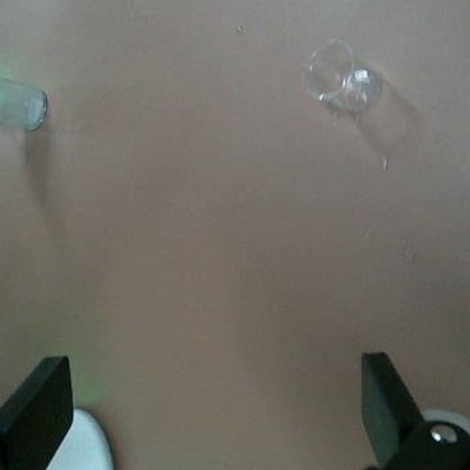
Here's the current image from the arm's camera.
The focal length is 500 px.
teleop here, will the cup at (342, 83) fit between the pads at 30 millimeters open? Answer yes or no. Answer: no
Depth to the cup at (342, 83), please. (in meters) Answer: ~0.472 meters
